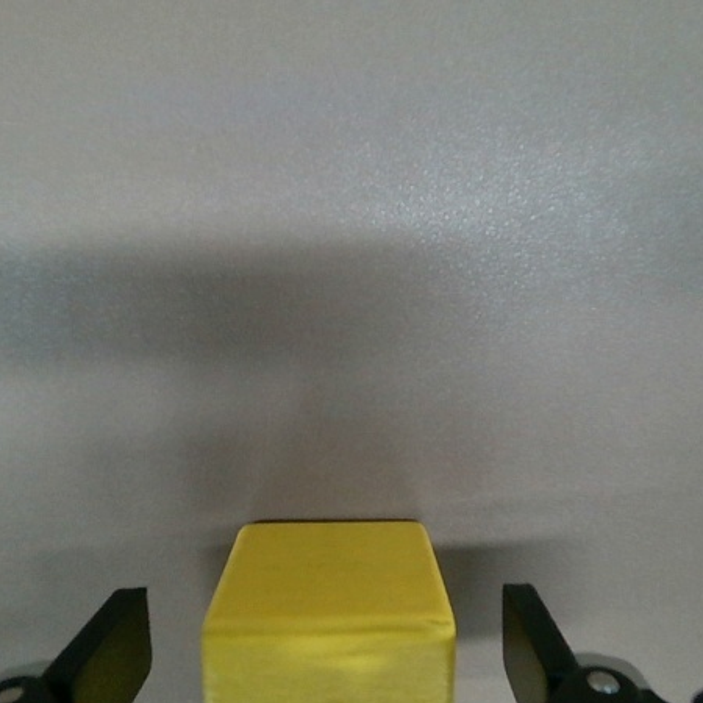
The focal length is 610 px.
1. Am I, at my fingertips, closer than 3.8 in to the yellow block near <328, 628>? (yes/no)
Yes
